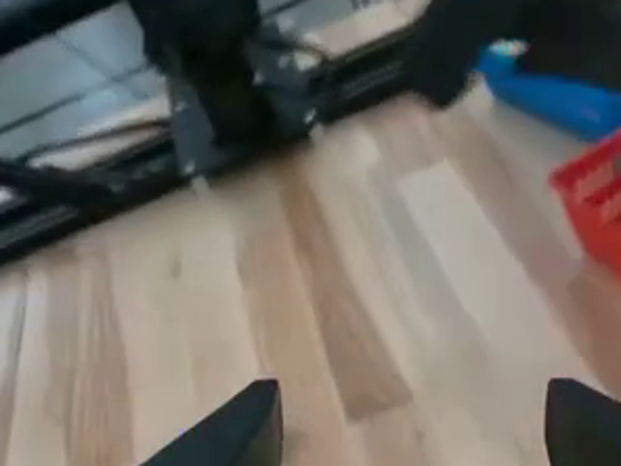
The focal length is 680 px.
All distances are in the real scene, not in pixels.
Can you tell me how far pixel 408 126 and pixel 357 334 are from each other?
8.17 inches

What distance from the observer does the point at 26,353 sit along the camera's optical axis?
0.51 m

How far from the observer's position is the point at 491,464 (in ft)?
1.08

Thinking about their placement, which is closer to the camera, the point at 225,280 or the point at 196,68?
the point at 225,280

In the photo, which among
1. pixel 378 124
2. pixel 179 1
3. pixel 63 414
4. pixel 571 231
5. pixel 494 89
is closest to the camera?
pixel 571 231

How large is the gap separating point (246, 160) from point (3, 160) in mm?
192

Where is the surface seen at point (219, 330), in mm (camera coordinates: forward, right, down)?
(462, -61, 67)

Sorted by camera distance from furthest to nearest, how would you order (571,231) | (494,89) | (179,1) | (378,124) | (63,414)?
(378,124), (494,89), (179,1), (63,414), (571,231)

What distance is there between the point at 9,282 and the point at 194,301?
196 mm

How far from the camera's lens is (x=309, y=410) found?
0.39m

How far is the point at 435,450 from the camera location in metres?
0.34

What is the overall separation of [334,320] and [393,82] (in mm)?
243

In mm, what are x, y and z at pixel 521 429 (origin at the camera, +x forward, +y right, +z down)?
(337, 108, 101)

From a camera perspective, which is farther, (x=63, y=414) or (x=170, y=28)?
(x=170, y=28)

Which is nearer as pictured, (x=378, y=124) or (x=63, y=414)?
(x=63, y=414)

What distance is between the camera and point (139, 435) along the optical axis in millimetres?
419

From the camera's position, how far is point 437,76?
249mm

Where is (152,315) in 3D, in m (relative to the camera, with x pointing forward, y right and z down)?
(0.495, -0.114, 0.060)

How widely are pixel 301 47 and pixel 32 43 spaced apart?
48.3cm

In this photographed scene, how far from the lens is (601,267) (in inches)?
15.43

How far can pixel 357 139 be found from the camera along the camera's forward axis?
56.3 cm

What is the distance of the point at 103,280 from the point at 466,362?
11.90 inches

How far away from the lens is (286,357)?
42.4 centimetres
